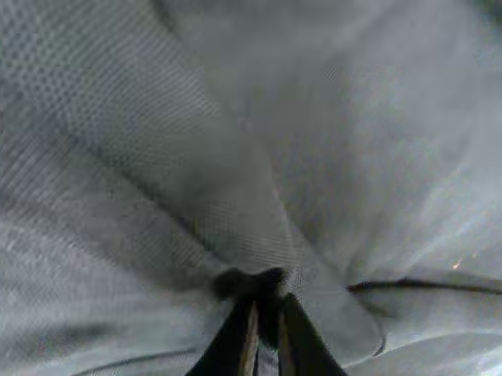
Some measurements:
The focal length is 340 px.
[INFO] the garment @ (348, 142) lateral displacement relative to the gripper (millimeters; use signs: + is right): 32
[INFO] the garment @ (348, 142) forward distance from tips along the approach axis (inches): 2.4
